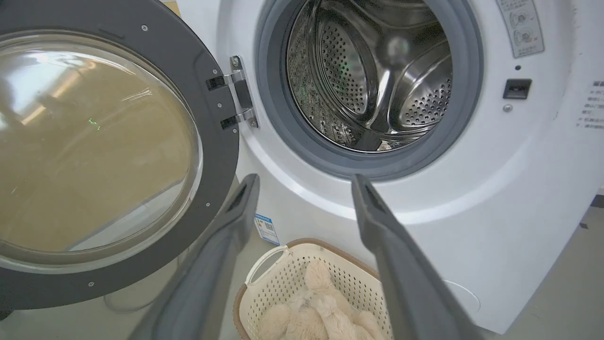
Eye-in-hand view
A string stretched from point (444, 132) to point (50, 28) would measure 476 mm.
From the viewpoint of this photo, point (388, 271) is 71 mm away.
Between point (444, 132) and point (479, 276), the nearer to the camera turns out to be point (444, 132).
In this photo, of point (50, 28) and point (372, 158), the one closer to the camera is point (50, 28).
